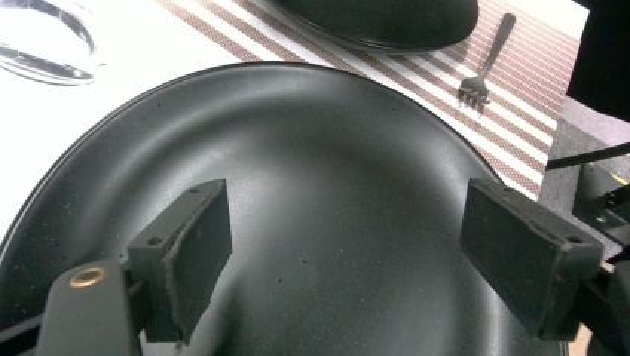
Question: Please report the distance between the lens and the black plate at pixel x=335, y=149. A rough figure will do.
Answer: Approximately 18 cm

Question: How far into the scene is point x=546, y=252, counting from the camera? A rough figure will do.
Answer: Approximately 7 cm

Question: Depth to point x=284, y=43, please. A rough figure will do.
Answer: Approximately 24 cm

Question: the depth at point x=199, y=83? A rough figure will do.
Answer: Approximately 16 cm

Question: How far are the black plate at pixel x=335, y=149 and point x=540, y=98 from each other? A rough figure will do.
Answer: Approximately 22 cm

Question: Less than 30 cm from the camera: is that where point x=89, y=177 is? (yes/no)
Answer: Yes

